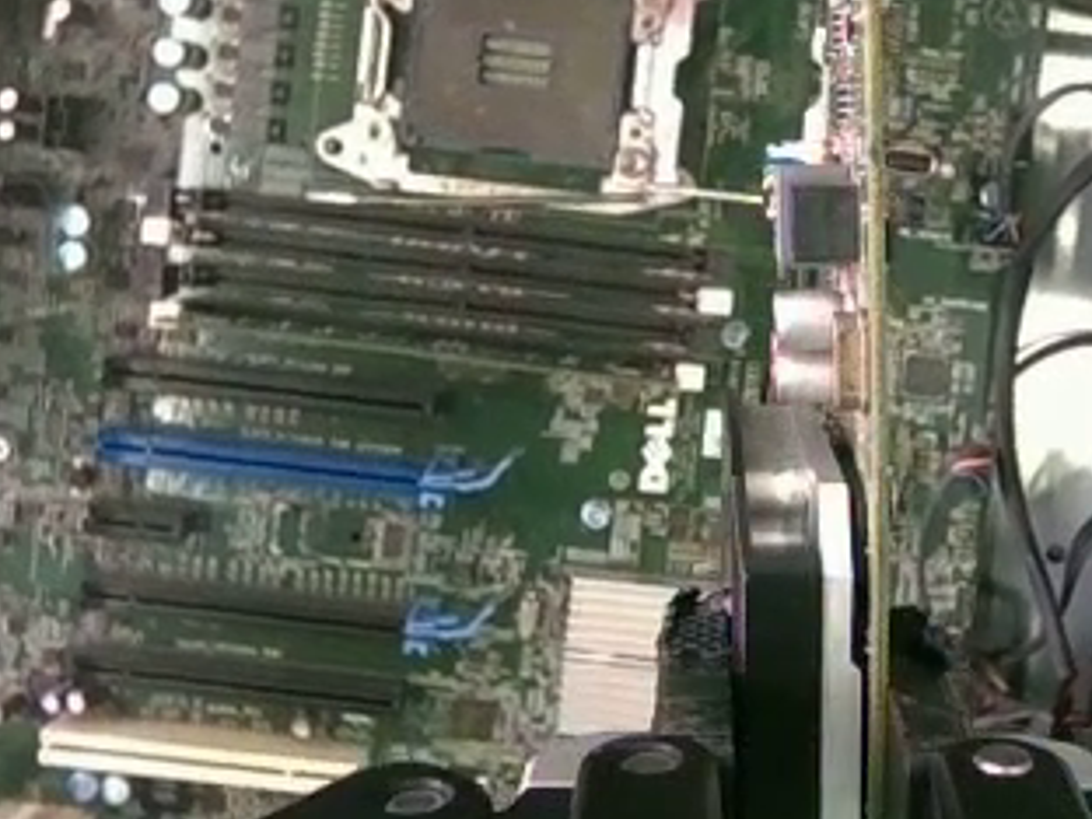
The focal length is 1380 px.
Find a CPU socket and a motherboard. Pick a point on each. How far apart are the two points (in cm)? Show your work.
CPU socket: at (526, 47), depth ≈ 37.5 cm
Motherboard: at (404, 162), depth ≈ 37.6 cm
Offset in the image plane ≈ 4.6 cm
Depth offset = 37.6 − 37.5 = 0.1 cm
Total distance = √(offset in the image plane² + depth offset²) = √(4.6² + 0.1²) = 4.6 cm
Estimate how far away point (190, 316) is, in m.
0.365
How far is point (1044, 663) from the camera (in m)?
0.381
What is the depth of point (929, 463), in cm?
38.3
